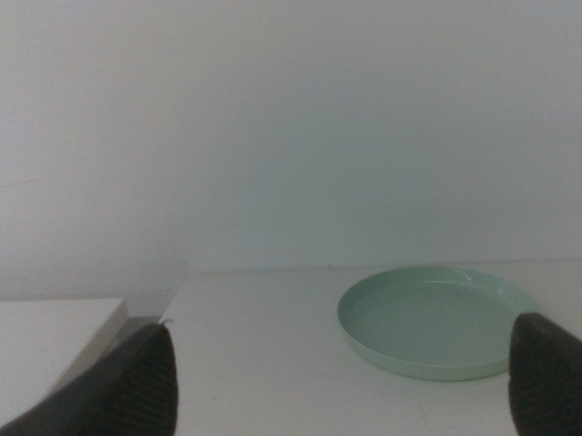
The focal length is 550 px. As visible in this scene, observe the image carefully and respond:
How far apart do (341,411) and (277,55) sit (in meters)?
0.36

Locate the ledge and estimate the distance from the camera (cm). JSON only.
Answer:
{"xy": [21, 333], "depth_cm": 56.6}

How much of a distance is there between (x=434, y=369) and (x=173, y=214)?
1.178 feet

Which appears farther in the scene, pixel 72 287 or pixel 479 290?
pixel 72 287

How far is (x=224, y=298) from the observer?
0.61 m

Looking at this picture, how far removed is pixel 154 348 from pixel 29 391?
0.42 m

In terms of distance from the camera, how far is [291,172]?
620 mm

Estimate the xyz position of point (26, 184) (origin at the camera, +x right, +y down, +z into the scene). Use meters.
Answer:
(-0.301, -0.038, 0.653)

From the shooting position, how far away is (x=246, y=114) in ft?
1.98

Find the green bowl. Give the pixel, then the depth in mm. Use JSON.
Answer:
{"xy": [439, 317], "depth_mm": 512}

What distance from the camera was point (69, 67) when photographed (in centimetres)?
60.2

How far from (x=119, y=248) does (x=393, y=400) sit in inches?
15.55

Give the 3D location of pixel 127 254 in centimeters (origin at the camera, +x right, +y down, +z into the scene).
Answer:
(-19.4, 4.4, 67.4)

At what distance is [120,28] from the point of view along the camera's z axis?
0.58m

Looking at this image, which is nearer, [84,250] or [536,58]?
[536,58]

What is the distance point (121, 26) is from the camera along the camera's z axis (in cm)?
58.2

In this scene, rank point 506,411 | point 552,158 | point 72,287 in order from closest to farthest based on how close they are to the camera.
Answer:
point 506,411, point 552,158, point 72,287

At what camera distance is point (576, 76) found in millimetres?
557

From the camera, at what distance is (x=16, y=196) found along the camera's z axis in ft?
2.16
